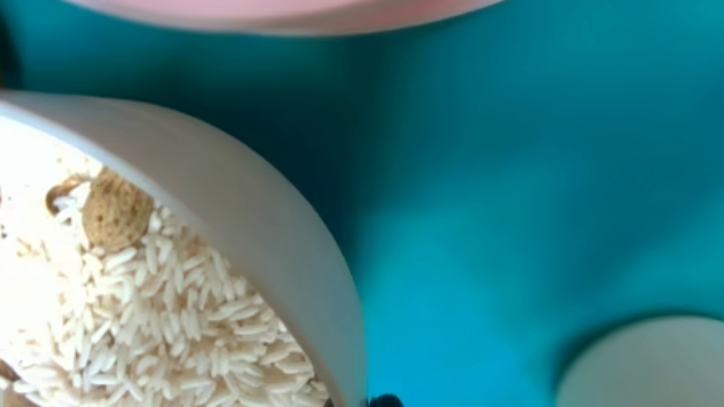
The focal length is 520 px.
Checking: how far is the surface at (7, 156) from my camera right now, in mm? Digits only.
109
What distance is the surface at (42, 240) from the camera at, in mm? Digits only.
112
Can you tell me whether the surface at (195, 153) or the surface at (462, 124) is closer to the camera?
surface at (195, 153)
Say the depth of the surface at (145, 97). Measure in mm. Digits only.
120
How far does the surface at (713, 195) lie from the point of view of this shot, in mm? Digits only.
117
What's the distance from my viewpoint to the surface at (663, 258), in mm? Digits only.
124
